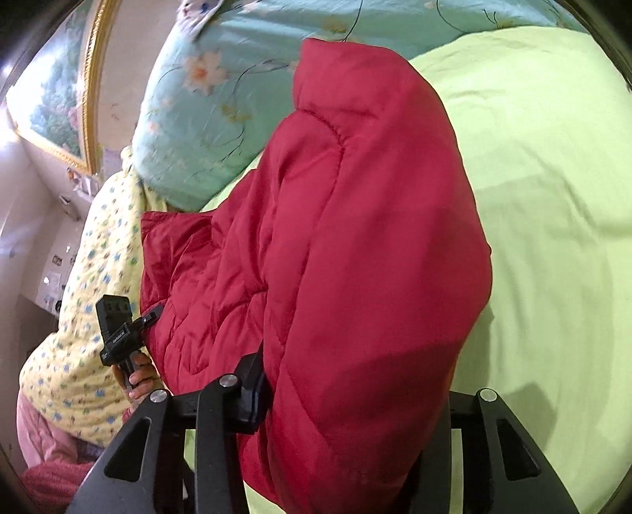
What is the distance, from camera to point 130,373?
0.962 feet

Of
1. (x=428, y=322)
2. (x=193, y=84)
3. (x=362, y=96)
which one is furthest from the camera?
(x=193, y=84)

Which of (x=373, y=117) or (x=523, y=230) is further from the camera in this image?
(x=523, y=230)

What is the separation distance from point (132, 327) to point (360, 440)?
375mm

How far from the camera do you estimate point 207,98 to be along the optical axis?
1.144ft

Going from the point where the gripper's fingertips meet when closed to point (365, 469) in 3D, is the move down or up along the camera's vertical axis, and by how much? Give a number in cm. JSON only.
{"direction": "down", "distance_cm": 2.2}

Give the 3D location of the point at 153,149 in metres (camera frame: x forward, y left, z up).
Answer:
(0.494, 0.465, 0.337)

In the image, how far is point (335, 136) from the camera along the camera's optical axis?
0.281ft

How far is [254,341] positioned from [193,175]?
2.101 ft

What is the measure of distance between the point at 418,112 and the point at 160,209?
88.7cm

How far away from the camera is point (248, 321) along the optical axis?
0.484 ft

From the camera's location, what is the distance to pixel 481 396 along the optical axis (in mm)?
66

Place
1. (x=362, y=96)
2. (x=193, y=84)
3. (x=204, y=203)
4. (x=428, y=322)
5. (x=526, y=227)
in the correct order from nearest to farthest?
(x=428, y=322)
(x=362, y=96)
(x=526, y=227)
(x=193, y=84)
(x=204, y=203)

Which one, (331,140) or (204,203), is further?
(204,203)

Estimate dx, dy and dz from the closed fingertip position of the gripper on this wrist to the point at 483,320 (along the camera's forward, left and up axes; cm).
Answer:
(1.1, -11.3, 0.1)

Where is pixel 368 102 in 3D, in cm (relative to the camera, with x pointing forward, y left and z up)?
(7.5, -1.8, 6.3)

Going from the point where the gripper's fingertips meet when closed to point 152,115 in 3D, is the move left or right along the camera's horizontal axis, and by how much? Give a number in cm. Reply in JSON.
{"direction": "left", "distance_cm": 40.6}

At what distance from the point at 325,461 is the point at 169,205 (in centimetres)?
92.1

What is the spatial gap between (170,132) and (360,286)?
0.622 metres

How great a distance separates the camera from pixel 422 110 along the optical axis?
6.8 centimetres

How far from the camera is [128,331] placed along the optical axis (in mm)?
270

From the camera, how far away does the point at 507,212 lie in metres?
0.148

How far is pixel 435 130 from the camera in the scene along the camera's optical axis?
0.067 metres

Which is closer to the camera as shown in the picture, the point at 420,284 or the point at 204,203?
the point at 420,284

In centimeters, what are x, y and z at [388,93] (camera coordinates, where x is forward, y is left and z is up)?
(7.1, -2.5, 6.6)

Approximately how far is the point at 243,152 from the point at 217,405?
21.65 inches

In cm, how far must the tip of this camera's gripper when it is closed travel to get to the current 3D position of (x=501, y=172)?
20.0
